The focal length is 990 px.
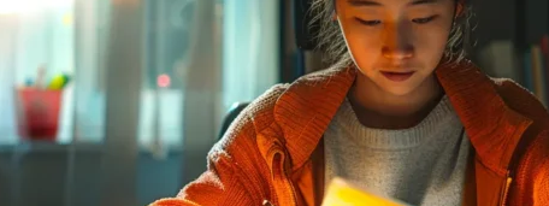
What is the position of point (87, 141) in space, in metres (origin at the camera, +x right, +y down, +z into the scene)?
(-0.41, 0.09, 2.21)

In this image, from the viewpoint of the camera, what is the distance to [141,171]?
7.45 feet

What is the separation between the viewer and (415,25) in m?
1.22

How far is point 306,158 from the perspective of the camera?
1334 millimetres

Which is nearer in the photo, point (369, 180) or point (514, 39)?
point (369, 180)

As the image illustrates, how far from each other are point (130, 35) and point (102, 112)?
18cm

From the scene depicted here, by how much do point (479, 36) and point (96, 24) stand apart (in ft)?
2.86

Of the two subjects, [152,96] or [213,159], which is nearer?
[213,159]

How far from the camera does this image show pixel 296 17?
5.10 ft

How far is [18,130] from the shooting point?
220 cm

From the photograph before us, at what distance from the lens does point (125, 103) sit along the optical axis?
2.17 metres

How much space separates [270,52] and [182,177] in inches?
13.4

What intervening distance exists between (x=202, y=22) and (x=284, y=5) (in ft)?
0.62

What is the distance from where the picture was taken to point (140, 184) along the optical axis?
2271 mm

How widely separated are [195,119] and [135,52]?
20 centimetres

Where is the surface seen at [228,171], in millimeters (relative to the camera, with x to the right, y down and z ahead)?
(-61, 92, 1319)

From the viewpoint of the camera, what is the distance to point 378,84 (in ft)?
4.57

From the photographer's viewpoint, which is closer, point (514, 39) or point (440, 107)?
point (440, 107)

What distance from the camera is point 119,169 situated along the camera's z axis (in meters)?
2.18

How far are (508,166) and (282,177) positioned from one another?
31 centimetres

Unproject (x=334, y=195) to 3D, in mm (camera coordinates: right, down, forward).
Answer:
(48, 75, 797)
